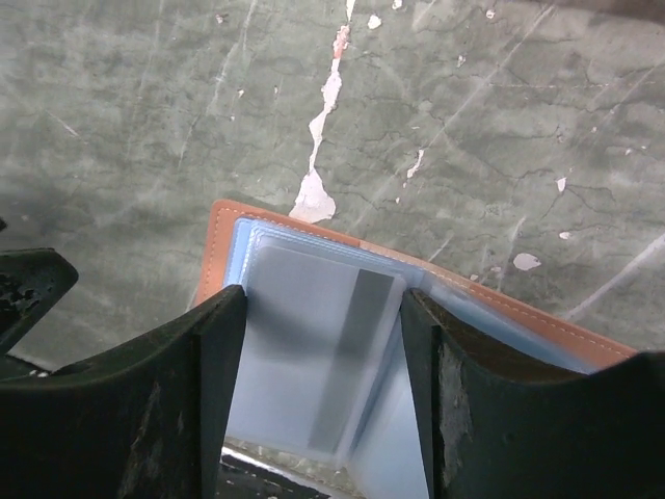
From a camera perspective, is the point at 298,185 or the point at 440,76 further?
the point at 298,185

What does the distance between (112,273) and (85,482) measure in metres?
0.139

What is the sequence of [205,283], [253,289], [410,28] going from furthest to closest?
[205,283], [253,289], [410,28]

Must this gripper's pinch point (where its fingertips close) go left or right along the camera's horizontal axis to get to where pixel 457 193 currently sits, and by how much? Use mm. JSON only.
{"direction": "right", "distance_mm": 44}

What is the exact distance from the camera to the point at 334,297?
0.492ft

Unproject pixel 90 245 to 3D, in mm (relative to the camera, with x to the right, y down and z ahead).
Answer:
(-112, 0, 181)

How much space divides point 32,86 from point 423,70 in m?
0.155

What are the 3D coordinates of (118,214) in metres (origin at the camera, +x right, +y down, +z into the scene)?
(-0.094, -0.014, 0.173)

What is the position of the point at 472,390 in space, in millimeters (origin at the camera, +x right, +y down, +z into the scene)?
(25, 27, 76)

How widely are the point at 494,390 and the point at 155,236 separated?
0.152 metres

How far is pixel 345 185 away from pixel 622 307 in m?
0.107

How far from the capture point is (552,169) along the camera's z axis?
0.134 meters

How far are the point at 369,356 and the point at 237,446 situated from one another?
3.70 inches

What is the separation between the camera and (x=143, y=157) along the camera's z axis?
163mm

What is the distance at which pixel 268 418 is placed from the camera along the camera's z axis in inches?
6.58

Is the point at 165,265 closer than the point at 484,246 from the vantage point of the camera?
No

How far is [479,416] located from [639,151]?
0.351ft

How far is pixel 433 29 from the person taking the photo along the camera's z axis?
129 mm

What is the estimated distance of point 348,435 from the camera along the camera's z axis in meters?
0.168

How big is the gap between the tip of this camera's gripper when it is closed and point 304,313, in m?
0.013

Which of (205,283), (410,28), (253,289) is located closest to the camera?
(410,28)

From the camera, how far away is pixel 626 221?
0.134 meters

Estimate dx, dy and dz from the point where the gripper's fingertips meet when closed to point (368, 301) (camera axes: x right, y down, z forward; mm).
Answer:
(13, 3, 0)

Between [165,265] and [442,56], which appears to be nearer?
[442,56]

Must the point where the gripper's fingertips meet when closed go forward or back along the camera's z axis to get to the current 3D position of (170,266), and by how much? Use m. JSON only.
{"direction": "forward", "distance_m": 0.026}

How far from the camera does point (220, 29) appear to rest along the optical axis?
142mm

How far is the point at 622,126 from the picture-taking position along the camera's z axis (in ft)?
0.413
